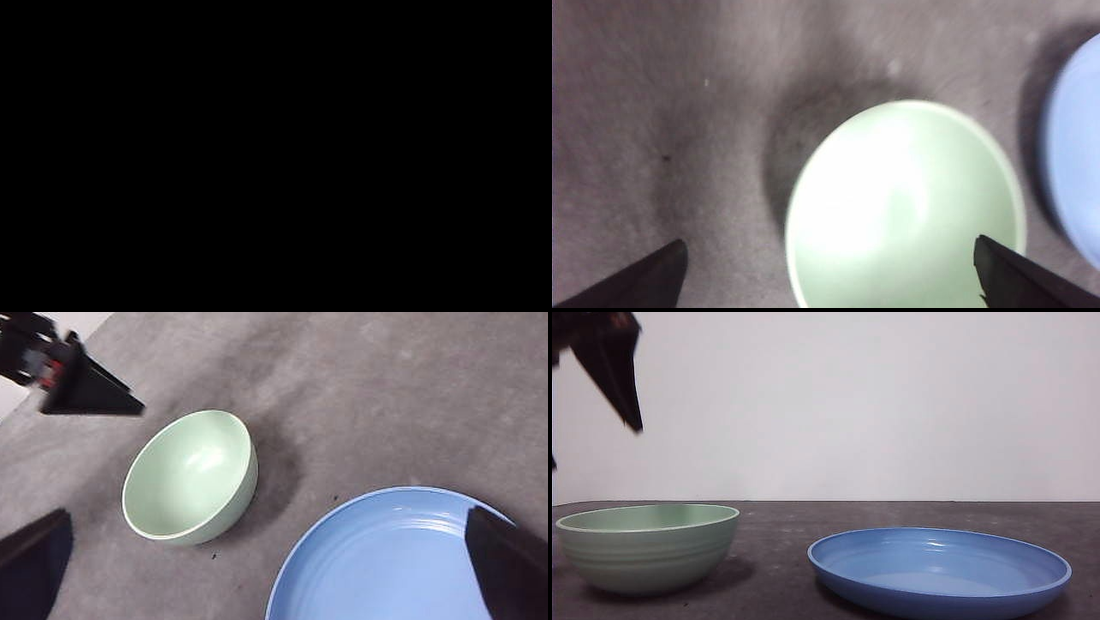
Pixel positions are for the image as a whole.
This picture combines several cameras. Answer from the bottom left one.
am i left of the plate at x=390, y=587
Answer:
Yes.
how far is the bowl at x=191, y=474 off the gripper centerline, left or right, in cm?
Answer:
Left 8.1 centimetres.
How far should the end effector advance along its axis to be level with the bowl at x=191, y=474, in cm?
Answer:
38.5 centimetres.
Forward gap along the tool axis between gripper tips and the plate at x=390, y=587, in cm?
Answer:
21.0 centimetres.
